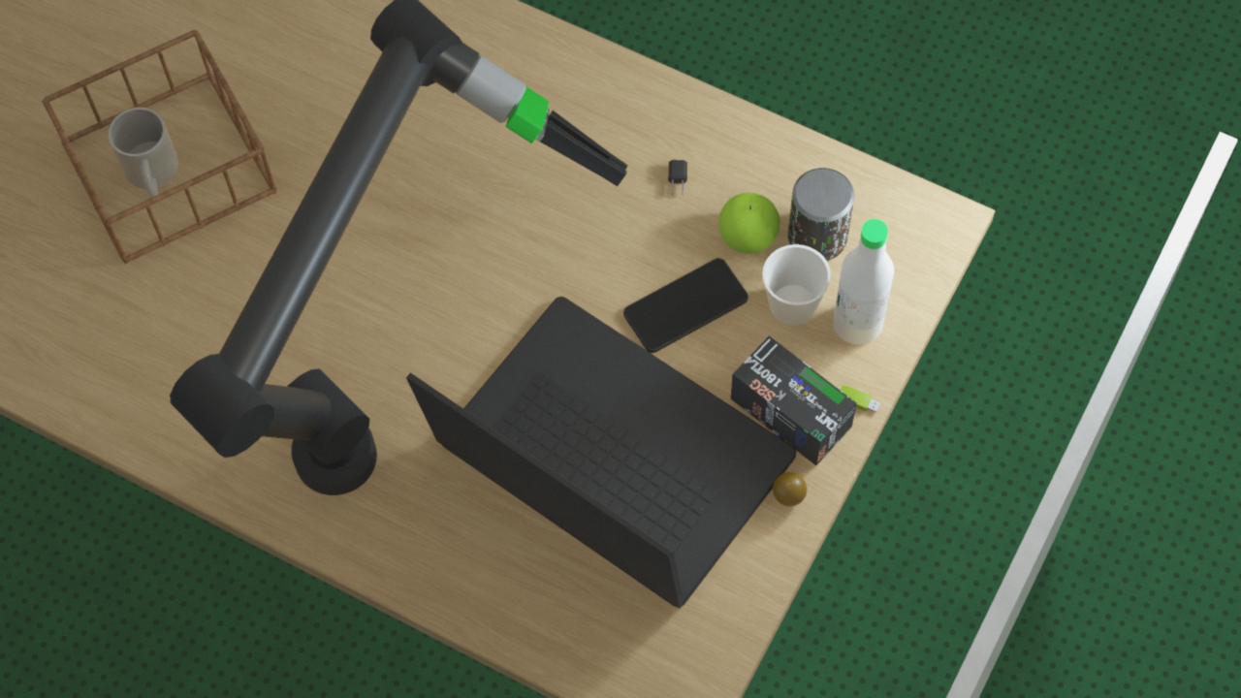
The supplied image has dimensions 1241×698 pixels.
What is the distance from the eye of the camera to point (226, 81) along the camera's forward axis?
105.88 inches

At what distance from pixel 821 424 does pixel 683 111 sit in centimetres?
49.4

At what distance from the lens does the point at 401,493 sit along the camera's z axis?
2.562m

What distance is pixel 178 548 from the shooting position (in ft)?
11.511

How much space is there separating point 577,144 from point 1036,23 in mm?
1580

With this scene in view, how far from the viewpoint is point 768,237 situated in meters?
2.648

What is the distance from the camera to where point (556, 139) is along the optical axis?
2588 millimetres

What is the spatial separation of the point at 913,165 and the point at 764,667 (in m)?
0.943

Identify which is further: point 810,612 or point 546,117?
point 810,612

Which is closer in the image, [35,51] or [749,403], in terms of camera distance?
[749,403]

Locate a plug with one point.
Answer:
(678, 173)

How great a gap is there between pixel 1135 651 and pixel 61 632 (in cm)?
168.2

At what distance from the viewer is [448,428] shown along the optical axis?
2465 millimetres

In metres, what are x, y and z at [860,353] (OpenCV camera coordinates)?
(0.288, 0.005, 2.632)

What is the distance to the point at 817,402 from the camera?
8.290 ft

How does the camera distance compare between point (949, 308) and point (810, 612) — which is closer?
point (810, 612)

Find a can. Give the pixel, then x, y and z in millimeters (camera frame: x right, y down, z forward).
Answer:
(821,211), at (238, -162, 2591)

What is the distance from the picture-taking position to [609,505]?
2539 mm

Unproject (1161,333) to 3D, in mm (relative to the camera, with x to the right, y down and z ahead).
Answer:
(899, -27, 3646)
